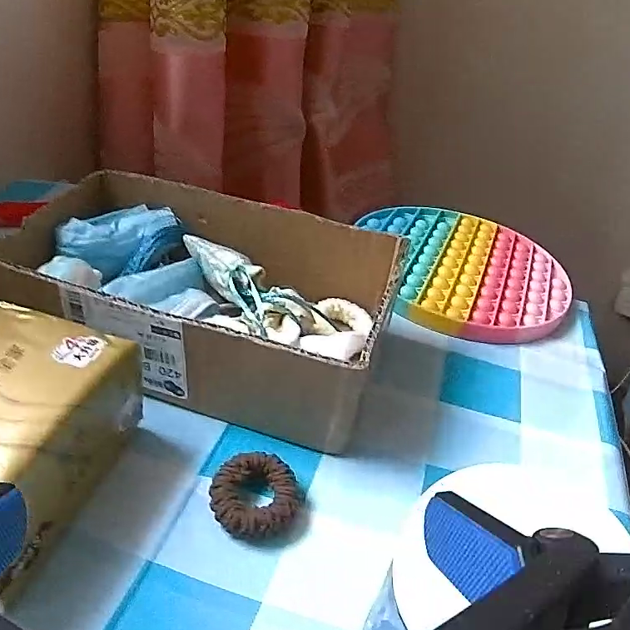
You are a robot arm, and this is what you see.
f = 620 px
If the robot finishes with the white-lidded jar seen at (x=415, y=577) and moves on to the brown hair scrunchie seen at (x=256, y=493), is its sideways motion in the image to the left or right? left
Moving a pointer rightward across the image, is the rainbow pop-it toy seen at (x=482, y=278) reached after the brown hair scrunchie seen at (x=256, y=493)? yes
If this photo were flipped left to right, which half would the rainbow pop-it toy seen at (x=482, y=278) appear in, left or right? left
